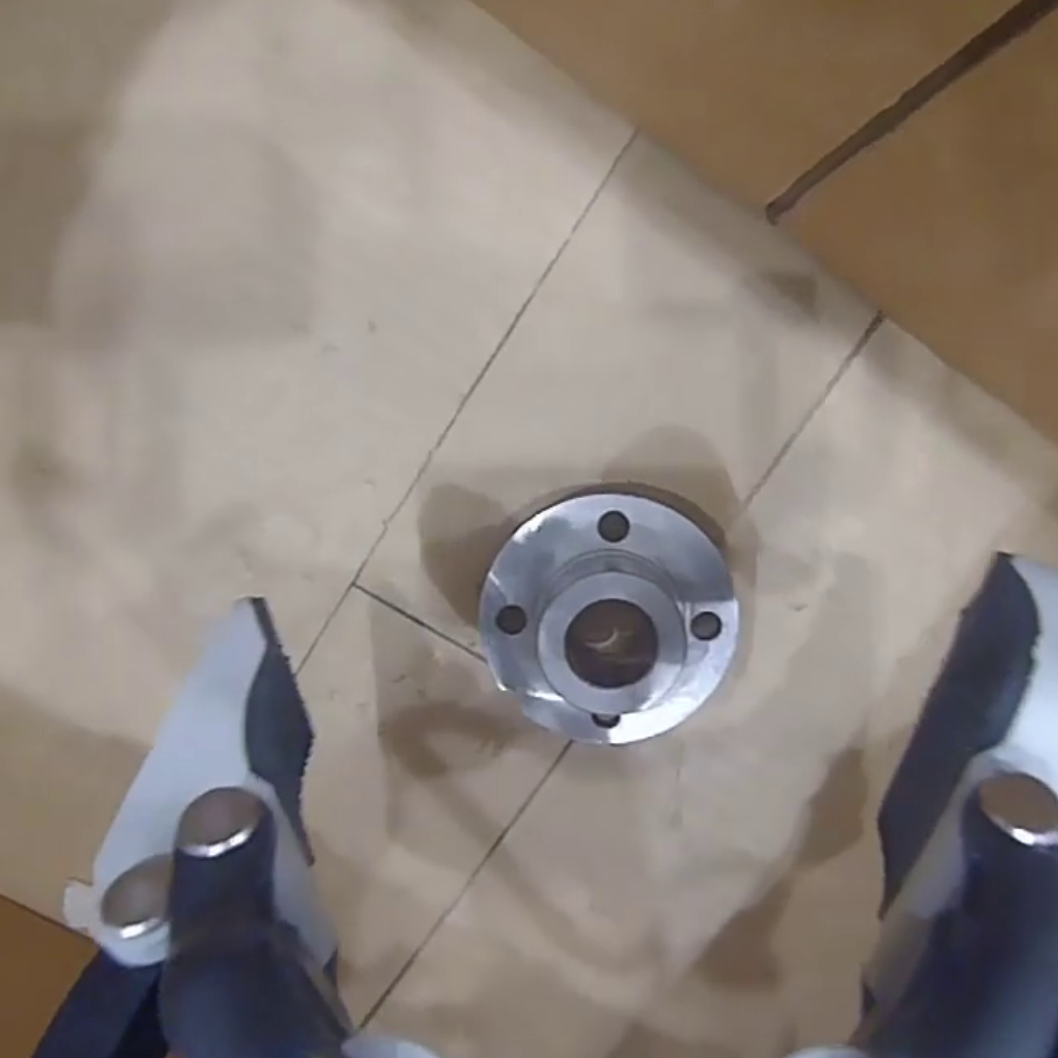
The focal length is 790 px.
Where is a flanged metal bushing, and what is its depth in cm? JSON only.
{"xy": [607, 602], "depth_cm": 15.8}
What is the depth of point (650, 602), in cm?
15.8
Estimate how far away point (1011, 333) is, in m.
0.133
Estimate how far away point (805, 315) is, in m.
0.161
